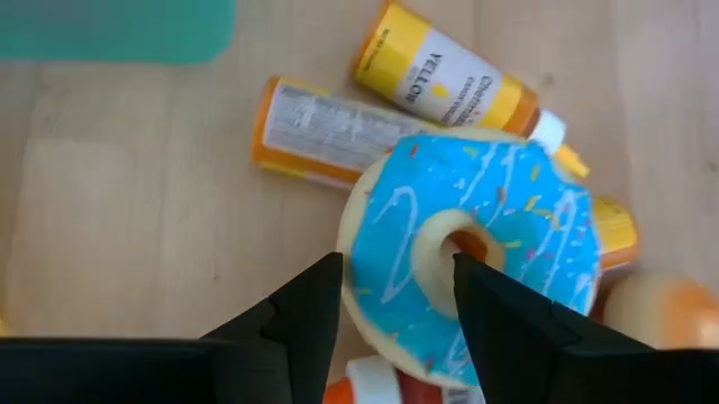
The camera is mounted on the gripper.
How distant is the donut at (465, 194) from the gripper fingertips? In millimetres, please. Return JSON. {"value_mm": 30}
